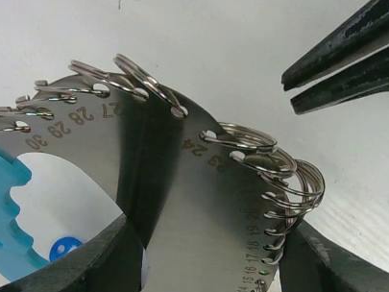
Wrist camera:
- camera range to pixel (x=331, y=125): 9.9 inches
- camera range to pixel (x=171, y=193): 4.5 inches
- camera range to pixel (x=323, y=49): 4.1 inches
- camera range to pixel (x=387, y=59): 3.6 inches
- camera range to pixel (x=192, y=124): 3.8 inches
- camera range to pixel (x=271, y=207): 4.3 inches
